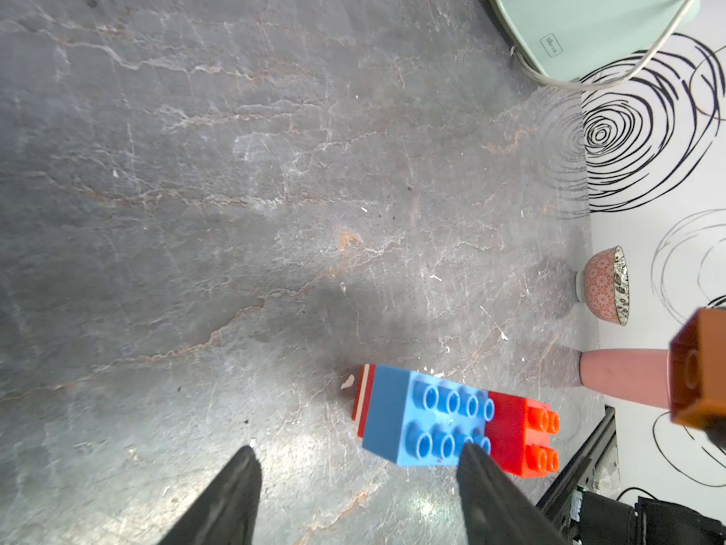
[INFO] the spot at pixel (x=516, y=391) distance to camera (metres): 0.371
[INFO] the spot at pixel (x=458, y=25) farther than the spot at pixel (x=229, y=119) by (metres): 0.169
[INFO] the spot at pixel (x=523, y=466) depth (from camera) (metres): 0.150
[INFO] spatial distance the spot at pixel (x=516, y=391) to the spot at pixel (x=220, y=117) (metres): 0.372
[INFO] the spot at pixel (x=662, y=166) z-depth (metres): 0.619
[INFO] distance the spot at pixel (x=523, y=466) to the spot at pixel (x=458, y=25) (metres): 0.361
